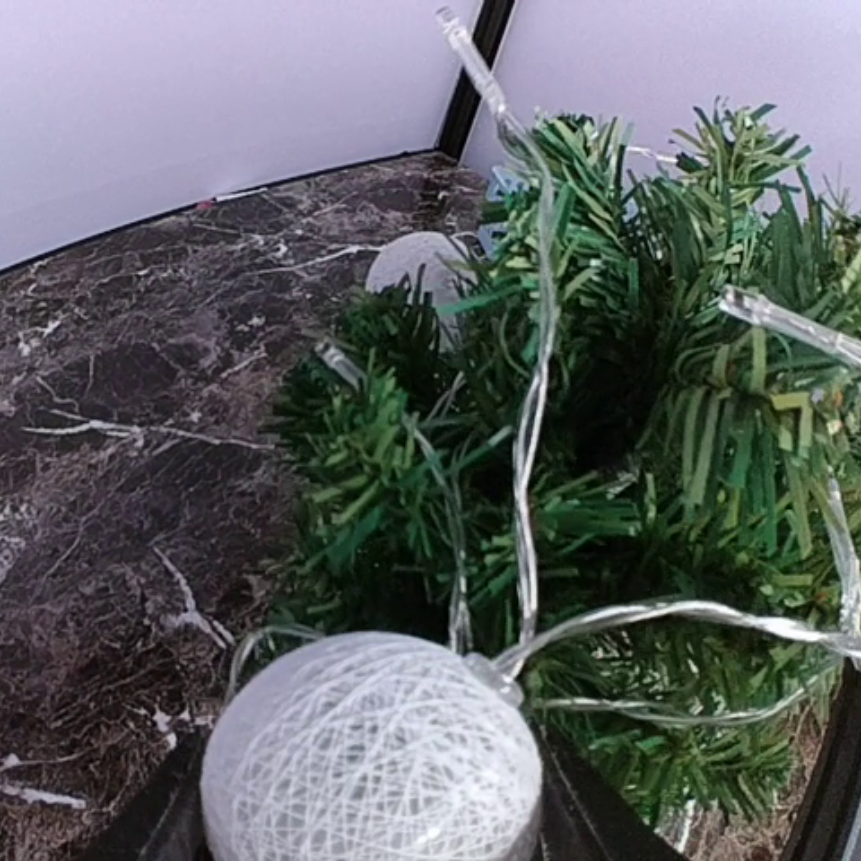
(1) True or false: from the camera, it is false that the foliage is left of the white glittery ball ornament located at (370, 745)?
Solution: true
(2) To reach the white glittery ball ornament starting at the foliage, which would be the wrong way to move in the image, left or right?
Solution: right
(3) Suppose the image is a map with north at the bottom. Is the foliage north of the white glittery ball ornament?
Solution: no
